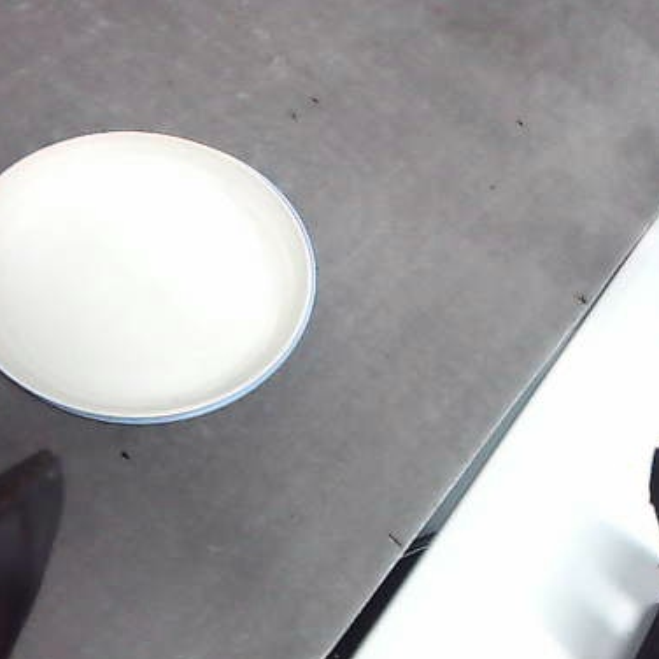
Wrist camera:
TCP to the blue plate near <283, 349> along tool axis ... 0.332 m
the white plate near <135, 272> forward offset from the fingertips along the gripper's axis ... 0.366 m
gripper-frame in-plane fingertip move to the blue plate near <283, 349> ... 0.048 m left, 0.139 m down
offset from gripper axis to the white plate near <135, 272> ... 0.143 m left, 0.102 m down
